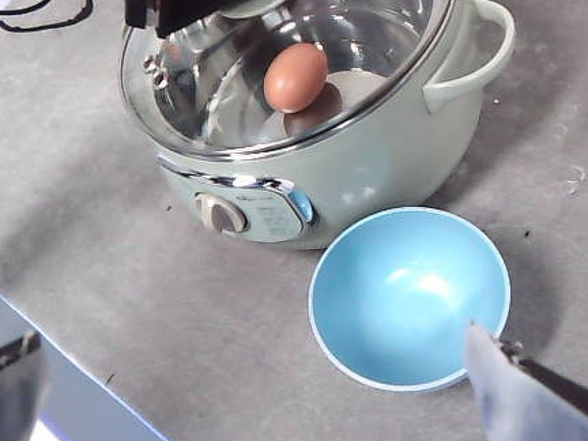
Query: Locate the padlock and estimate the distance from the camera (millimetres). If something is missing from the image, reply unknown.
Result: unknown
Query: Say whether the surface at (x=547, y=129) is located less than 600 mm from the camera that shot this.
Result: Yep.
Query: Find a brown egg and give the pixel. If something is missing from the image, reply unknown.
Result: (x=296, y=78)
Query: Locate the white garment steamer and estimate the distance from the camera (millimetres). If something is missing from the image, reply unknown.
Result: unknown
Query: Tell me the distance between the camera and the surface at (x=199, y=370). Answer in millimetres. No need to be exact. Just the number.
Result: 455
